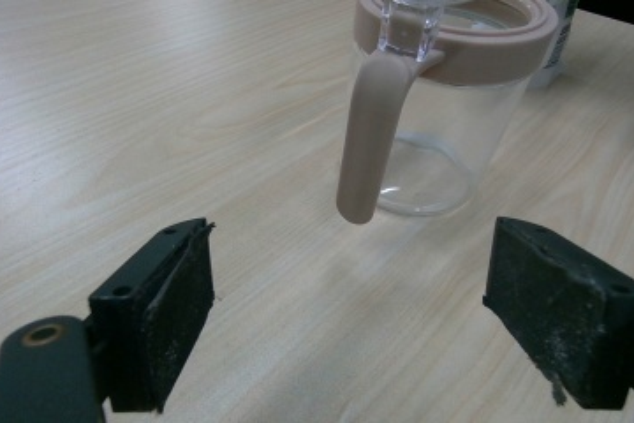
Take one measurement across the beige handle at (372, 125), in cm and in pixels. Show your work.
Physical size ≈ 6.3 cm
Opposite edges: (337, 206), (404, 56)
Size in pixels = sqrt((404 - 337)^2 + (206 - 56)^2) = 164 px
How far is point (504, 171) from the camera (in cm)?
22.6
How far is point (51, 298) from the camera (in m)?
0.154
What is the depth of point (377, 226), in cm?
19.1
